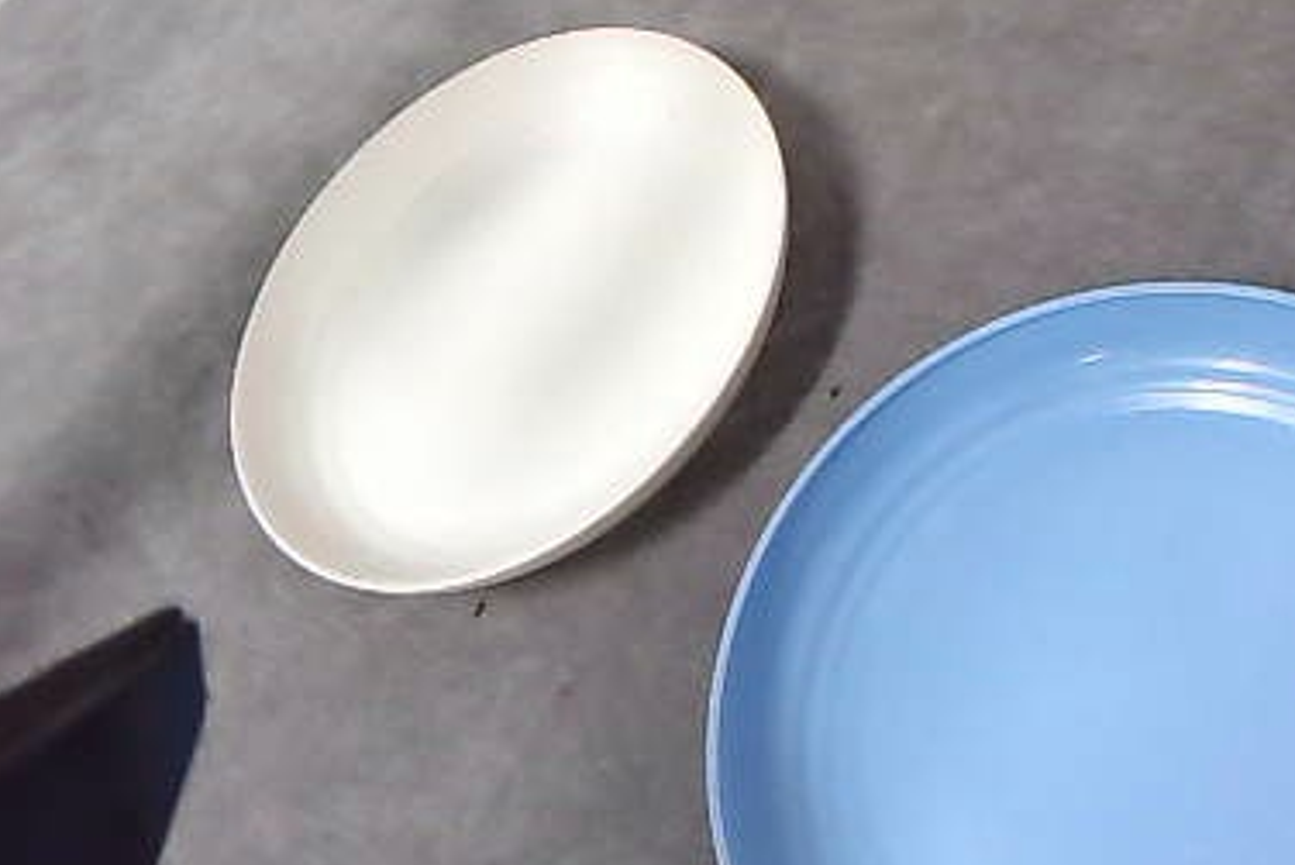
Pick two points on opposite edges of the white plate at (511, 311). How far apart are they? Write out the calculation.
True size ≈ 19.6 cm
Edge pixels: (280, 546), (743, 83)
Size in the image = sqrt((743 - 280)^2 + (546 - 83)^2) = 655 px
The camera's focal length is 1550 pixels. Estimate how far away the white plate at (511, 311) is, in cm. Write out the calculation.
Depth = focal length * true size / size in the image = 1550 * 19.6 / 655 = 46.4 cm
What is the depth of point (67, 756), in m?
0.102
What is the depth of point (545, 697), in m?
0.425
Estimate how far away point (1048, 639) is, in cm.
36.4
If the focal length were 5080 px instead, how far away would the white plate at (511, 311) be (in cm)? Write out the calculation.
Depth = focal length * true size / size in the image = 5080 * 19.6 / 655 = 152.0 cm
